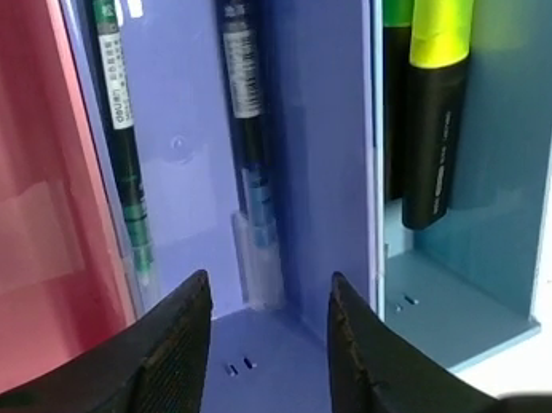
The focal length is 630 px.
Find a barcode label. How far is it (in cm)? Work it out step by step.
Location: (110, 48)
Edges: (108, 34), (123, 127)
Size in the image = √((123 − 108)² + (127 − 34)²) = 94 px
True size ≈ 2.9 cm
Distance from the camera = focal length × true size ÷ size in the image = 630 × 2.9 ÷ 94 = 19.4 cm
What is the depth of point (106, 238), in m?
0.150
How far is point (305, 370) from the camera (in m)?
0.230
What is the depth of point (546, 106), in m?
0.209
